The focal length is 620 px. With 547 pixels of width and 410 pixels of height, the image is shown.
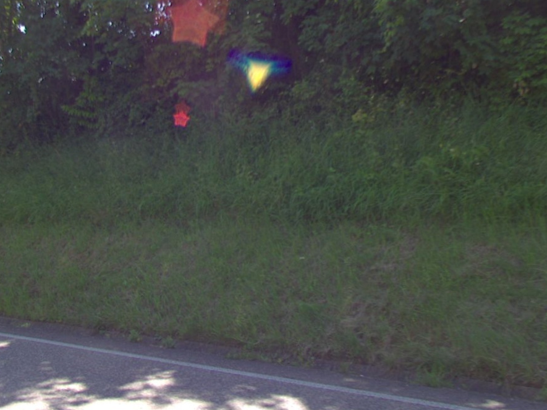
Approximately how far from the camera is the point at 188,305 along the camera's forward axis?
8036 mm

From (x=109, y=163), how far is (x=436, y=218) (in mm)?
6790

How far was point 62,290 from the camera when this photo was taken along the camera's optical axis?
30.0 ft

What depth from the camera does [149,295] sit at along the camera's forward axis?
331 inches

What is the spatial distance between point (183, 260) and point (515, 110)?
4.93m

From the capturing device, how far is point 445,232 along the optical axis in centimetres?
769

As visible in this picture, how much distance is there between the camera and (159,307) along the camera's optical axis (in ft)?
26.8

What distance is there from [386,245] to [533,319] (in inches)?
73.6

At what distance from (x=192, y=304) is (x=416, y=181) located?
3.29 m

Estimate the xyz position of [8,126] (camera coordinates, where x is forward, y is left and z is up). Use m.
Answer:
(14.31, 6.45, 1.88)

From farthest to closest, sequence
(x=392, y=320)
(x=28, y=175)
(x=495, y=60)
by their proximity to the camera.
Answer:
(x=28, y=175), (x=495, y=60), (x=392, y=320)

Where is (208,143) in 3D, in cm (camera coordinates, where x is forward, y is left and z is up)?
(1114, 119, 108)

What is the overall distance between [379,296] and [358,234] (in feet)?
4.00

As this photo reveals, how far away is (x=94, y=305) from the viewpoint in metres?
8.67

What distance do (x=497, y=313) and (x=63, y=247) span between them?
6.91m

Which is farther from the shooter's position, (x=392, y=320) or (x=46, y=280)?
(x=46, y=280)

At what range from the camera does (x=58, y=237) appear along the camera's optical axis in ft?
34.6

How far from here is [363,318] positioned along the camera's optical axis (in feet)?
23.0

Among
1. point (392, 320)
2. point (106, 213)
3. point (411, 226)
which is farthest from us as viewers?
point (106, 213)

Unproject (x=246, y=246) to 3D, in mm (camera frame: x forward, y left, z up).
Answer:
(8627, 390, -558)

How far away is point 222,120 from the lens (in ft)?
39.9

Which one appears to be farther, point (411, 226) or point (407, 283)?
point (411, 226)
